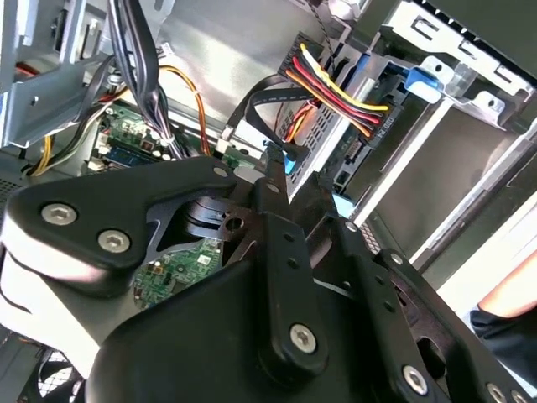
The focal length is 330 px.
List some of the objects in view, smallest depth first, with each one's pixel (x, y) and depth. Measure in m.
1. black flat cable: [117, 31], 0.173 m
2. black cable bundle: [135, 52], 0.174 m
3. black flat cable: [146, 60], 0.177 m
4. black flat cable: [276, 96], 0.199 m
5. black flat cable: [96, 84], 0.211 m
6. orange wire: [205, 141], 0.277 m
7. green circuit board: [121, 126], 0.300 m
8. green circuit board: [156, 281], 0.395 m

